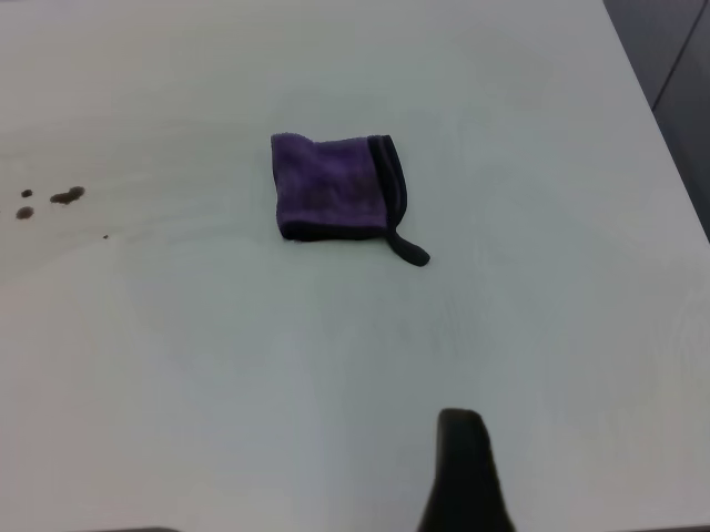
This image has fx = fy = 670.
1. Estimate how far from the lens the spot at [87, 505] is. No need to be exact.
46 centimetres
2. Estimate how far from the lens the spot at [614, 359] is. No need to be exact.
52 centimetres
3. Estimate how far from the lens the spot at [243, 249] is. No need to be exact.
58 centimetres
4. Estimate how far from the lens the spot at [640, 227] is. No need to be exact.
59 centimetres
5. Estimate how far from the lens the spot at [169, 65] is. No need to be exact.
70 centimetres
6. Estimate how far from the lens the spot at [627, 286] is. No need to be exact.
56 centimetres
